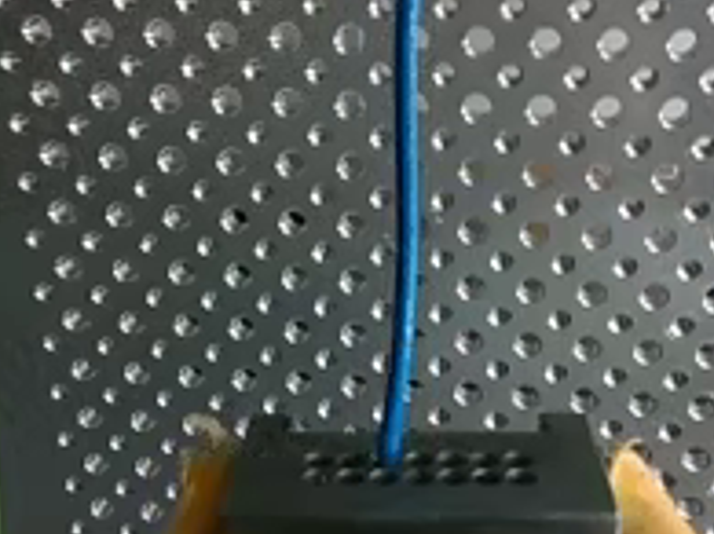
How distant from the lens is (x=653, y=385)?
14.51 inches

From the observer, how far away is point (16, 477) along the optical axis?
426mm

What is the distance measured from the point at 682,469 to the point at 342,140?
0.539 feet

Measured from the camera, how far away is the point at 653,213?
0.347 meters

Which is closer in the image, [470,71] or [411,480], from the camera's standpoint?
[411,480]

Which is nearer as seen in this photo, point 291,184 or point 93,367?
point 291,184

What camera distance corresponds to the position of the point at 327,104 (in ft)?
1.157

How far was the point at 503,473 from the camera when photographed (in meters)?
0.129

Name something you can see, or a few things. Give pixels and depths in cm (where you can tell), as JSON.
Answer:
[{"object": "cable", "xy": [408, 148]}, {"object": "connector", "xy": [419, 491], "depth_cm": 12.6}]

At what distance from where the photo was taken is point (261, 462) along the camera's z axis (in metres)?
0.135

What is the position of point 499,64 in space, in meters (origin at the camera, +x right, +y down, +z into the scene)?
(0.044, -0.062, 0.339)

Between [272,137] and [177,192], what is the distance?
3.9 cm

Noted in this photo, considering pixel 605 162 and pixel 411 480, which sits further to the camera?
pixel 605 162

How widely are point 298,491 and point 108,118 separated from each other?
0.852 feet

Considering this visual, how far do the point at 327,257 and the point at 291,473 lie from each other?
0.242 meters

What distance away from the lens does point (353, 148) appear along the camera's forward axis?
14.01 inches

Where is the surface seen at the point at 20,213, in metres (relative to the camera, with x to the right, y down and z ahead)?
(-0.115, -0.018, 0.385)

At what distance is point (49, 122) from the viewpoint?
0.371m
